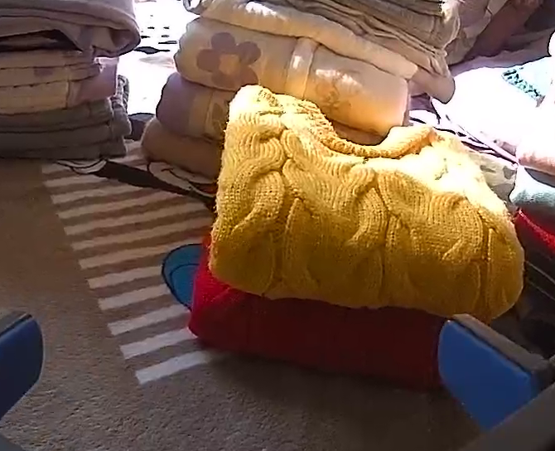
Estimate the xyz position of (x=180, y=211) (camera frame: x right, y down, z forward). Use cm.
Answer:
(-8.2, -1.1, 51.6)

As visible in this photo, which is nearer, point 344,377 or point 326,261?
point 326,261

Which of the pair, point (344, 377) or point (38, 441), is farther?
point (344, 377)

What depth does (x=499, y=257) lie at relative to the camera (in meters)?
0.338

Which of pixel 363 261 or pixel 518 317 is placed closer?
pixel 363 261

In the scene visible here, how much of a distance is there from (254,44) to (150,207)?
6.40 inches

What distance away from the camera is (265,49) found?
496 millimetres

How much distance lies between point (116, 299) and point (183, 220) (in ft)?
0.370

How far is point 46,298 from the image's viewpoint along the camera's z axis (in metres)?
0.403

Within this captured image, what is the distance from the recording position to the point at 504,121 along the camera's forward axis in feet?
2.294

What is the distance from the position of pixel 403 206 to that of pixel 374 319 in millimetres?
70

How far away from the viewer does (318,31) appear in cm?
49.7

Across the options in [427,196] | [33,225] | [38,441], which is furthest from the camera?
[33,225]

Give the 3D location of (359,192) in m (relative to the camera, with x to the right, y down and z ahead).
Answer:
(0.048, -0.019, 0.356)

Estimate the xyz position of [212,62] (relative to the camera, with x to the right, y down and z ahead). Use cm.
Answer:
(-5.4, -13.6, 50.2)

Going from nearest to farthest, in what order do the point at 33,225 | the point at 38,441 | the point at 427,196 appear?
the point at 38,441 → the point at 427,196 → the point at 33,225

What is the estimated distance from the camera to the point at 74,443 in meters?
0.316

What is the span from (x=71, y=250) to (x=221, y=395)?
0.169 meters

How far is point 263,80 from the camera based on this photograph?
501mm

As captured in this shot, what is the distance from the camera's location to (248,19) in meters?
0.496

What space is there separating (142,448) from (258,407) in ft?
0.249

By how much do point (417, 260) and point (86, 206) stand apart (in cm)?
28.9

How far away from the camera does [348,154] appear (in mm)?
426
